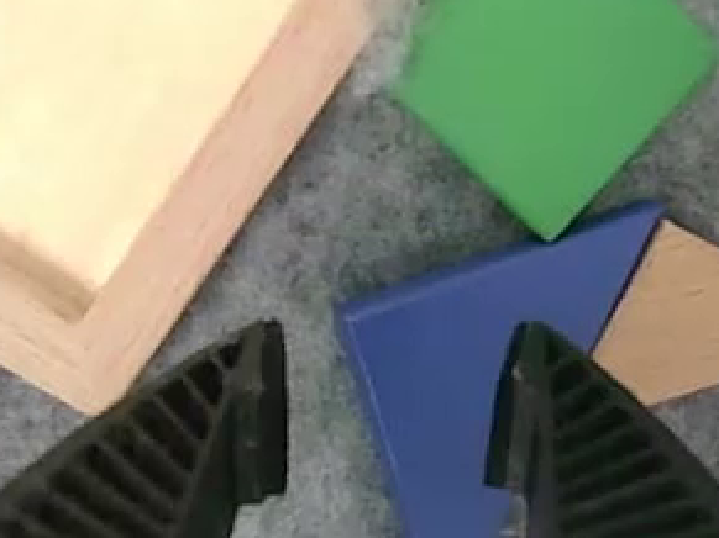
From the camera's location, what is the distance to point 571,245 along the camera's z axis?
153mm

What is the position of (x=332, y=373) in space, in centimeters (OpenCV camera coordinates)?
(-0.4, 1.5, 16.3)

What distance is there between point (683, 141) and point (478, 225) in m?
0.032

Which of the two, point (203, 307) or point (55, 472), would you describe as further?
point (203, 307)

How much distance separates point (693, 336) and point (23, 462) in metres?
0.096

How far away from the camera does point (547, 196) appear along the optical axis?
6.05 inches

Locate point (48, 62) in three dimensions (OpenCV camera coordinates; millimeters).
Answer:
(-42, -28, 149)

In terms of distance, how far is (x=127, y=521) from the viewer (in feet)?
0.331

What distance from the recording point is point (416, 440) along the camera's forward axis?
0.515ft

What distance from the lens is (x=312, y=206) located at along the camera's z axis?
158 mm

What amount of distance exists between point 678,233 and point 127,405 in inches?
3.18

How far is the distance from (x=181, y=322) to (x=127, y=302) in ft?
0.036

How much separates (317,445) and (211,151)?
0.152ft

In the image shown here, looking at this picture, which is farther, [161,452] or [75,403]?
[75,403]

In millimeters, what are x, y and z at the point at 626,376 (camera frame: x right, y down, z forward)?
(38, 15, 159)

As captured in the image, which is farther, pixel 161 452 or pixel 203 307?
pixel 203 307

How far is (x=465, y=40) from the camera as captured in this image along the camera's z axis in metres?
0.149

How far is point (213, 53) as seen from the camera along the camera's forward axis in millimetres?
150

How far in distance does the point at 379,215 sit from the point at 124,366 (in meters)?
0.041

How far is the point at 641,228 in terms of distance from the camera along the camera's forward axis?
0.154m

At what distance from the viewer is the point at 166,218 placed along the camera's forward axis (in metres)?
0.151
